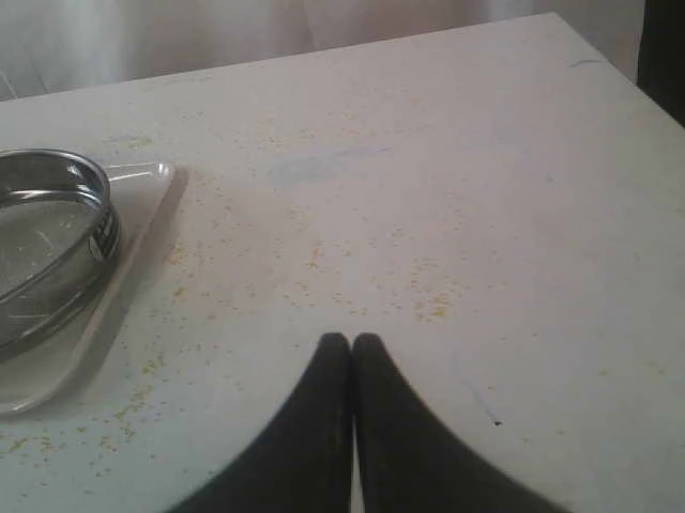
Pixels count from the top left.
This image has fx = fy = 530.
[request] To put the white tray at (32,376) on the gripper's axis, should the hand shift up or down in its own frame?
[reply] down
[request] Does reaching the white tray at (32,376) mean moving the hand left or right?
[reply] left
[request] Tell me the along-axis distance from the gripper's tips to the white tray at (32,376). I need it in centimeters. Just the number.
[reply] 17.4
